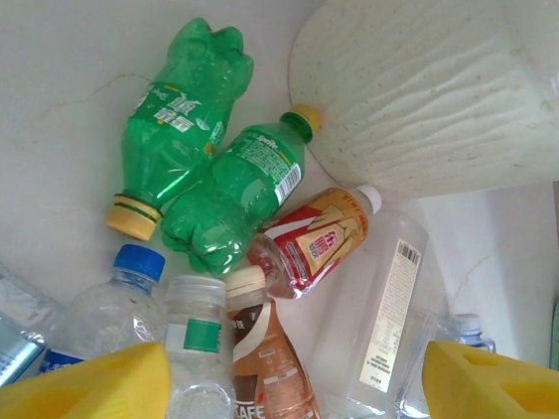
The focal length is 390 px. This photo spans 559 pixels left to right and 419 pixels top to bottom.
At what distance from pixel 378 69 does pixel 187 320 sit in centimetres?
21.9

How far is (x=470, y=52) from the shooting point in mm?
223

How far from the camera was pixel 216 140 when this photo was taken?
10.60 inches

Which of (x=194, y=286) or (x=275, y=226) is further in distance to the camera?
(x=275, y=226)

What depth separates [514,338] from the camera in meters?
0.526

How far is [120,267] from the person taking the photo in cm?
24.5

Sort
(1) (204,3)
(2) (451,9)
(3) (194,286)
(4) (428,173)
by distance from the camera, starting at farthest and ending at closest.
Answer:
(1) (204,3)
(4) (428,173)
(3) (194,286)
(2) (451,9)

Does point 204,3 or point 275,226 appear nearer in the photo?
point 275,226

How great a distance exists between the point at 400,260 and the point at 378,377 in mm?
99

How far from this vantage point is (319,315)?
35.3cm

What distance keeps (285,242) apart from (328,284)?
0.104 m

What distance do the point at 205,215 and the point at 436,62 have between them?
17.7cm

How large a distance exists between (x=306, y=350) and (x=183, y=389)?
0.444ft

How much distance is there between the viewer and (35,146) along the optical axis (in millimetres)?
255

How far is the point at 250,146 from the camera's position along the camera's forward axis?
0.921 feet

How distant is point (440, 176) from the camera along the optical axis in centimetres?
31.6

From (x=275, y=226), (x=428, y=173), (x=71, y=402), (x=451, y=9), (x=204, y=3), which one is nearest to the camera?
(x=71, y=402)

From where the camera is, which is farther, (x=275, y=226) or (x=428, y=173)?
(x=428, y=173)

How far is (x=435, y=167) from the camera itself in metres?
0.306

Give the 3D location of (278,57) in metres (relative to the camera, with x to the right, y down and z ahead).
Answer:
(-0.001, -0.145, 0.375)

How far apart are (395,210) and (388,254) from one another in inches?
4.16

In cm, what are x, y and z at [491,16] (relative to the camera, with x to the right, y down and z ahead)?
(11.3, -10.3, 20.5)

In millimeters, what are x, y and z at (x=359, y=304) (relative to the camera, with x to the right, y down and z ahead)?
(68, 80, 327)
